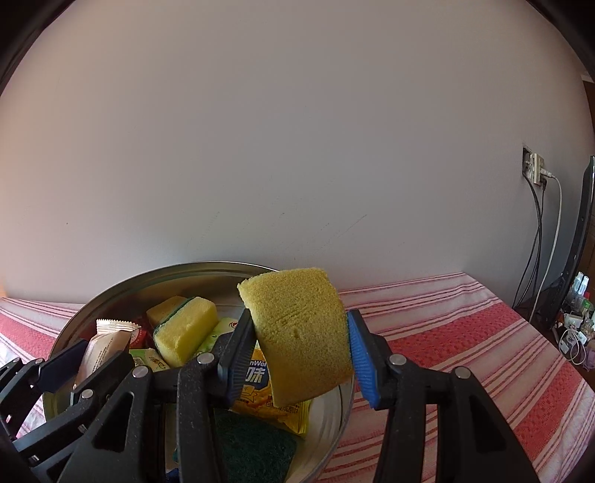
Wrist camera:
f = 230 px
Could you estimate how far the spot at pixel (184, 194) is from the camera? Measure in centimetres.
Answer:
28.5 centimetres
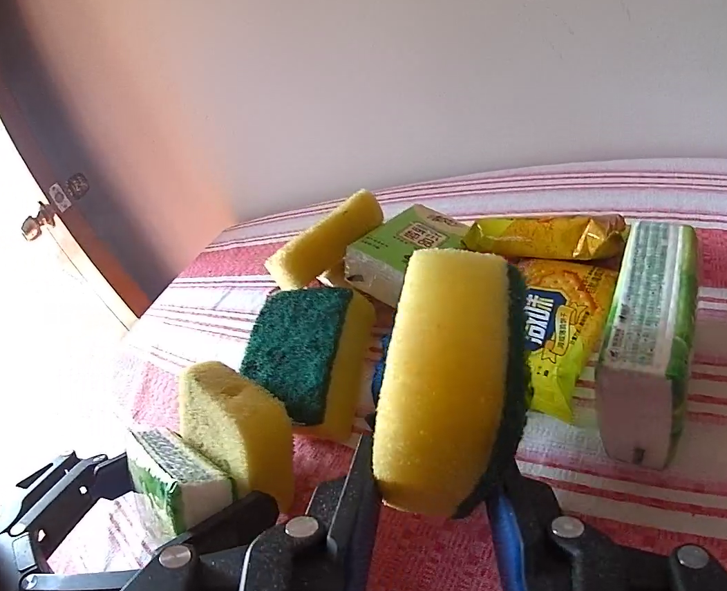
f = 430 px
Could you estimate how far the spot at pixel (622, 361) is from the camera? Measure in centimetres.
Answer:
9.2 centimetres
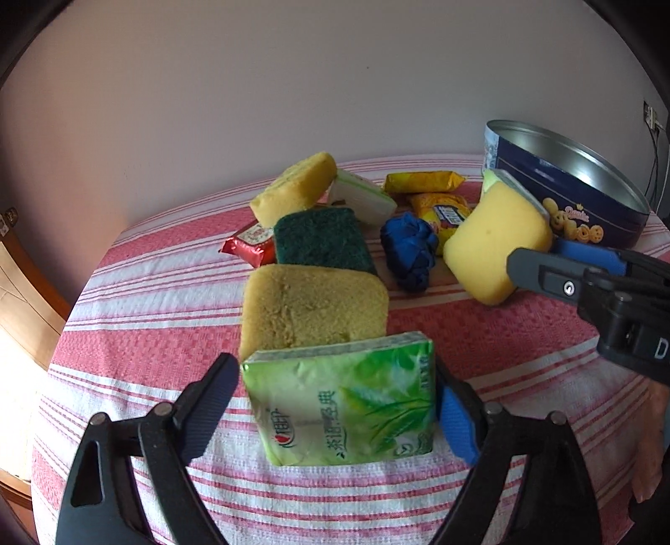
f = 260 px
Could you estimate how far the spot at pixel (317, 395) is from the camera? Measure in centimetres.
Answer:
8.1 centimetres
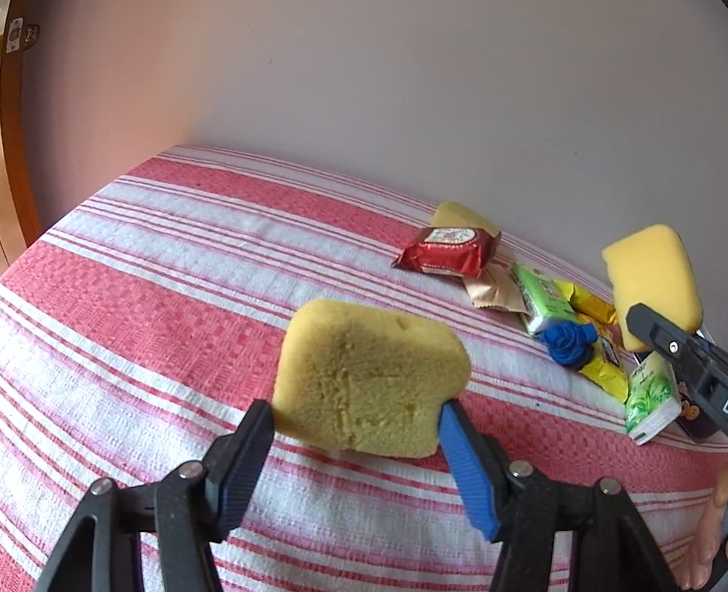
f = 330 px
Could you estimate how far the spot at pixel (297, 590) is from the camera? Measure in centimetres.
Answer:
7.6 centimetres
